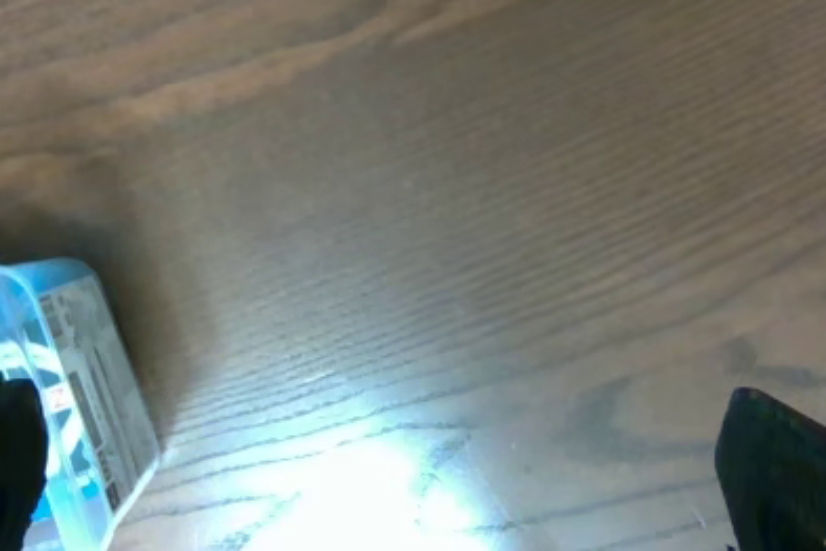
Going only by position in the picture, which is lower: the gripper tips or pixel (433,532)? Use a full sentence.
Pixel (433,532) is lower in the picture.

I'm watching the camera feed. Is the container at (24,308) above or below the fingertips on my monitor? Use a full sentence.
In the picture, the container at (24,308) is above the fingertips.

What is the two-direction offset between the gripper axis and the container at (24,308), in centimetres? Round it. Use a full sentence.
The sideways and vertical offset from the gripper's axis to the container at (24,308) is 13 centimeters to the left and 7 centimeters down.

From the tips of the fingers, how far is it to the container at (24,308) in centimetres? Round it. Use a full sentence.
The gap from the gripper tips to the container is around 21 centimeters.

